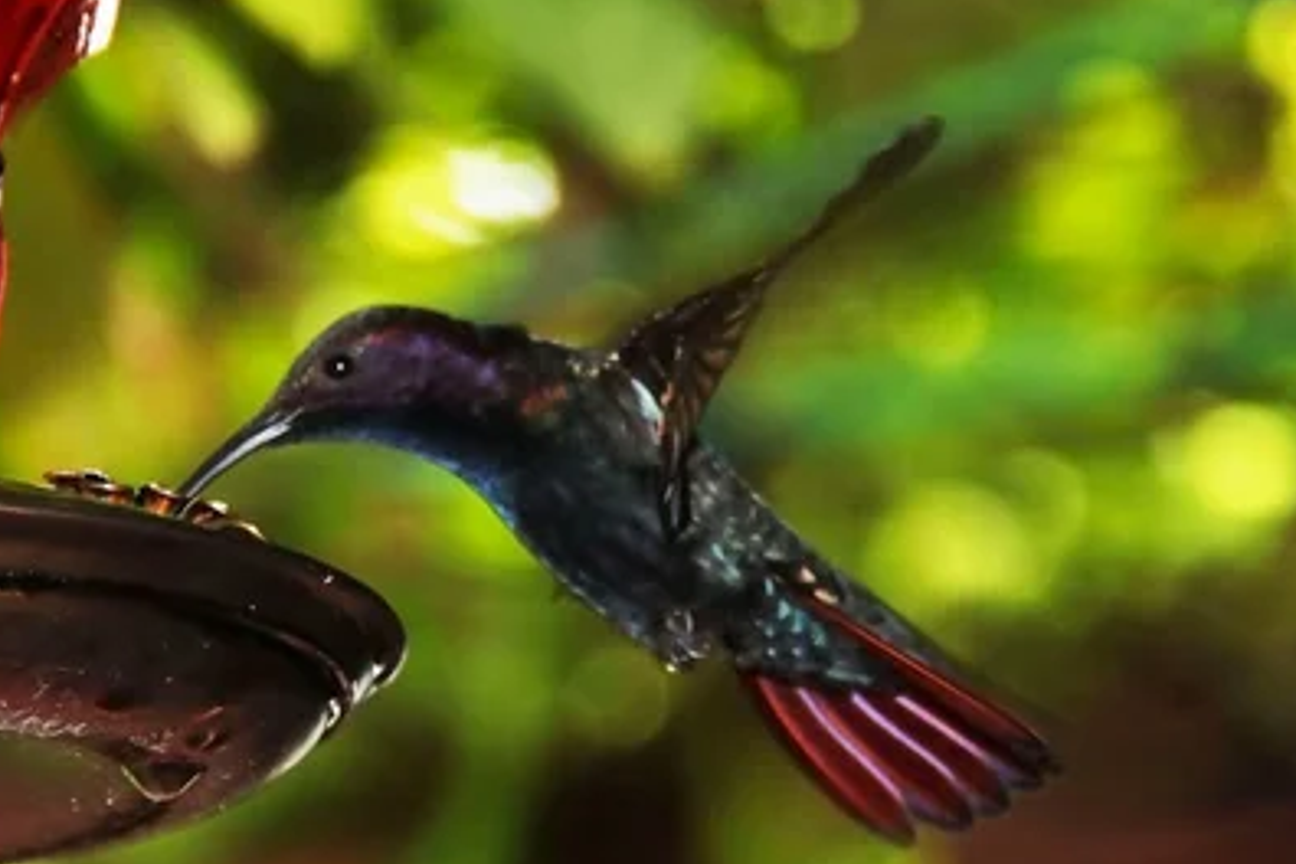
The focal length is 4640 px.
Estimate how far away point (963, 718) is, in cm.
43.6
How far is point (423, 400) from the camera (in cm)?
44.4
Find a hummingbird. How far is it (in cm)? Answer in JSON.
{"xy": [672, 518], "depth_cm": 45.5}
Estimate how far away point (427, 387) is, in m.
0.445
